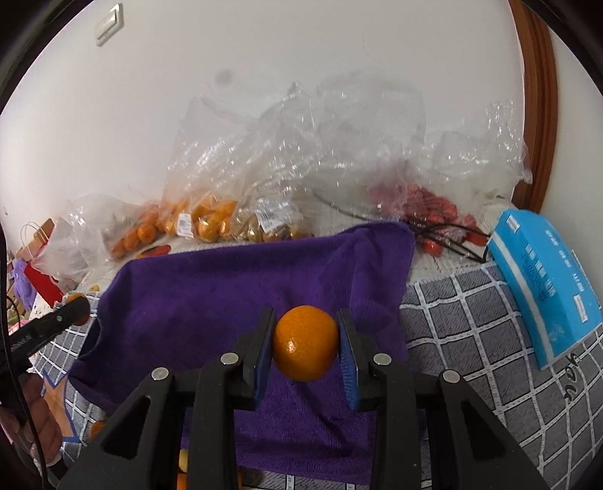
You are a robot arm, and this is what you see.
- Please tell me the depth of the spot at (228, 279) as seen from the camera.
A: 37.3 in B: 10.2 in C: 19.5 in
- B
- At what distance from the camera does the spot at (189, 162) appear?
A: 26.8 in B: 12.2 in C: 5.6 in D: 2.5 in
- B
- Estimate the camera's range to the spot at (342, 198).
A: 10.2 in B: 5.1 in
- A
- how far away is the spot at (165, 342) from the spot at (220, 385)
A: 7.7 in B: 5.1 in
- A
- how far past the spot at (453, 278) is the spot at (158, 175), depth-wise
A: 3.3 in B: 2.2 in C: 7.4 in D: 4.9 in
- C
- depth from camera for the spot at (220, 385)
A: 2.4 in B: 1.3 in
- A
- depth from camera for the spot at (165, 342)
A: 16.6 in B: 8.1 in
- B
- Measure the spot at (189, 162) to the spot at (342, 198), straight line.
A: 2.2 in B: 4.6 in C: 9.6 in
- C
